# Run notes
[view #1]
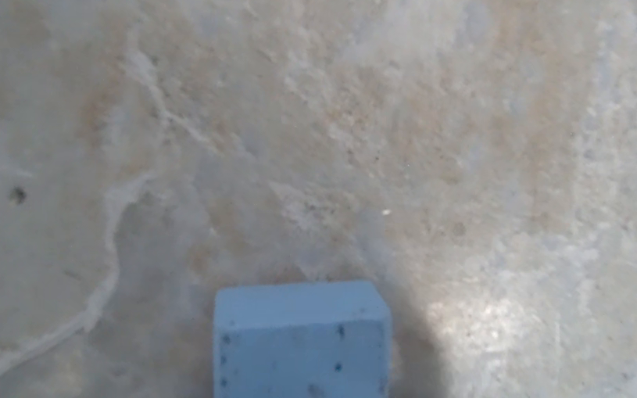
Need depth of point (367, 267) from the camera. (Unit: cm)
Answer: It's roughly 9.8 centimeters from the lens.
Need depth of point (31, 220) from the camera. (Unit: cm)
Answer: Point (31, 220) sits about 8.6 centimeters away.
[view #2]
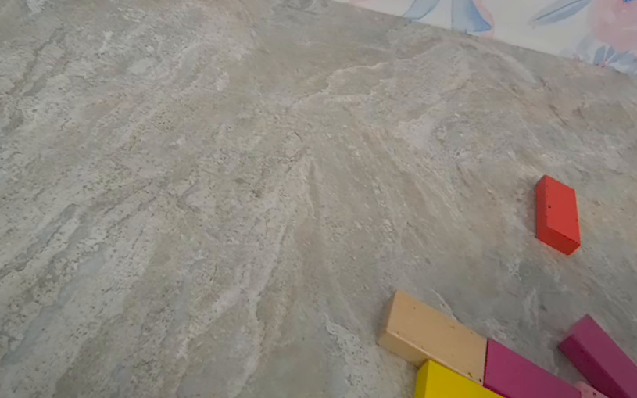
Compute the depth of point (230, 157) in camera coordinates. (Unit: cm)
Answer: 33.6 centimeters.
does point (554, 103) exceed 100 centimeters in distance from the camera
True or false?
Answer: false
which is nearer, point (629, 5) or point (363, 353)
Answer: Looks like point (363, 353).
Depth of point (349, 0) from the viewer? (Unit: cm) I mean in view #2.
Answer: Depth: 54.0 centimeters.
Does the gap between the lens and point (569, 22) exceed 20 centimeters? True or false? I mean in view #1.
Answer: false
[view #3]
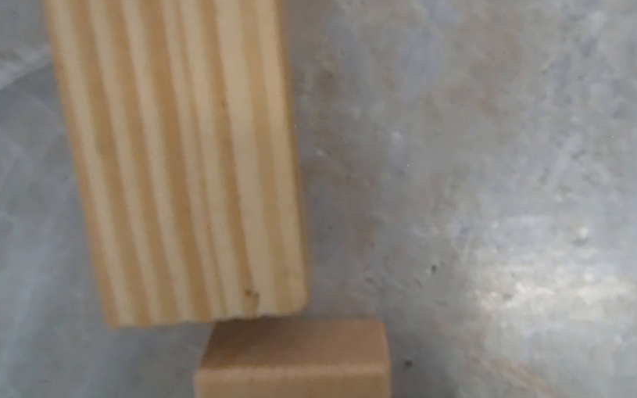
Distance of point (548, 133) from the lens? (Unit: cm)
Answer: Roughly 7.8 centimeters.
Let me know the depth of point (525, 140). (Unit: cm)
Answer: Close to 7.9 centimeters.
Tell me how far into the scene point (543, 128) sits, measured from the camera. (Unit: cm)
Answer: Around 7.8 centimeters.
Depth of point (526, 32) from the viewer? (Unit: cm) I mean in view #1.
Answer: It's about 9.1 centimeters away.
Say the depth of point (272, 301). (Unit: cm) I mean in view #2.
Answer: About 28.6 centimeters.
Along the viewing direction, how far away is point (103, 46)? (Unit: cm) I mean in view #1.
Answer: About 8.1 centimeters from the camera.
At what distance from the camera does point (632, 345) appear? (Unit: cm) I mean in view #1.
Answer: Maybe 11.1 centimeters.
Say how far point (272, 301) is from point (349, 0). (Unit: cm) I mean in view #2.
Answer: Best guess: 35.9 centimeters.
